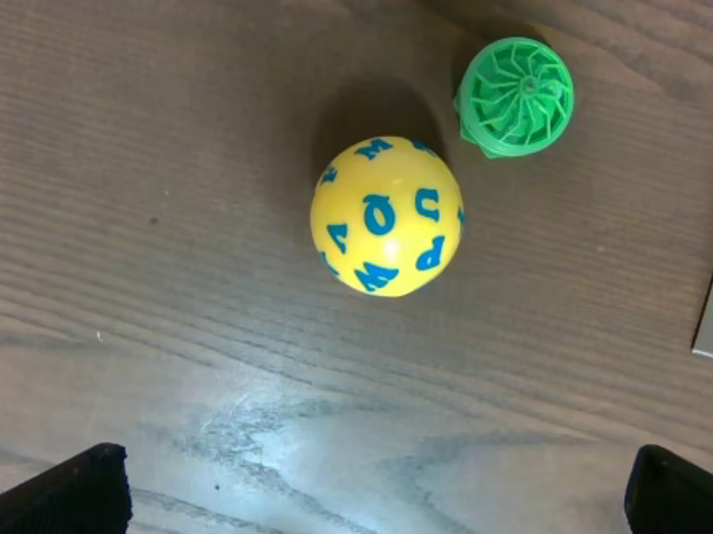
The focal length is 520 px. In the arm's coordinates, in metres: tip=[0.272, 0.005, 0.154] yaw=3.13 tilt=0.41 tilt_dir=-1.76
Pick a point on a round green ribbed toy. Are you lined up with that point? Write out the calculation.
Round green ribbed toy: at (515, 95)
Spot straight below the gripper: (342, 338)
Gap right in the picture ≈ 0.074 m
Gap up in the picture ≈ 0.112 m
Picture right, in the arm's axes = (cos(yaw), sin(yaw)) = (cos(3.13), sin(3.13)) = (-1.000, 0.012)
Picture up, in the arm's axes = (-sin(yaw), cos(yaw)) = (-0.012, -1.000)
Move = gap right × picture right + gap up × picture up = 0.074 × (-1.000, 0.012) + 0.112 × (-0.012, -1.000) = (-0.075, -0.111) m
Goal = tip + move = (0.272, 0.005) + (-0.075, -0.111) = (0.197, -0.106) m
Length of the move = √((-0.075)² + (-0.111)²) = 0.134 m
Lined up (within 0.02 m)? 0.134 ≥ 0.02, so no
